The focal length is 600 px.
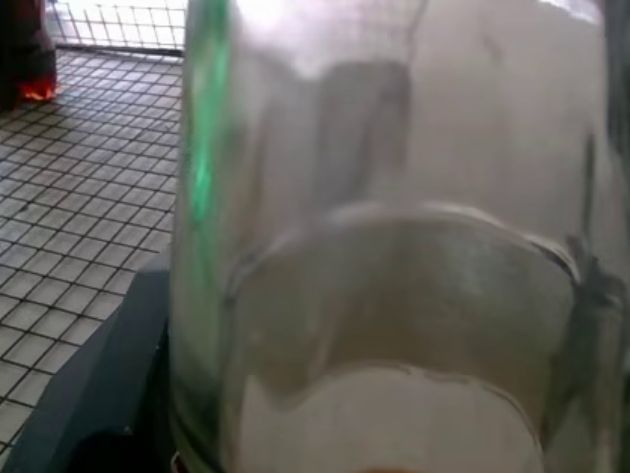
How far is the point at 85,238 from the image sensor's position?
252mm

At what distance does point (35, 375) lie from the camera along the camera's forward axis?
19.6 centimetres

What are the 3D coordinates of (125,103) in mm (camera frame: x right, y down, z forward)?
(-113, -80, 357)

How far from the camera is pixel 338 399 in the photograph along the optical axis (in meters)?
0.070

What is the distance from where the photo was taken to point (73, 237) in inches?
9.97

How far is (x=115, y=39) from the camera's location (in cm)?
42.5

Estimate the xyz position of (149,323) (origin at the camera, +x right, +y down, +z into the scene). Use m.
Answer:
(-0.020, 0.010, 0.072)

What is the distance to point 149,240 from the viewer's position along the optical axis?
25.0 cm

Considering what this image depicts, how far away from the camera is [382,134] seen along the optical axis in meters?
0.089

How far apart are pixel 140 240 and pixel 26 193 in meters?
0.072

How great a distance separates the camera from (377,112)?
9.2cm

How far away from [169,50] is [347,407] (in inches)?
15.24

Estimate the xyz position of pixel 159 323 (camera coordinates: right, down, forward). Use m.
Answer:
(-0.018, 0.010, 0.072)

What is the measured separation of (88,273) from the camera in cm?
23.5
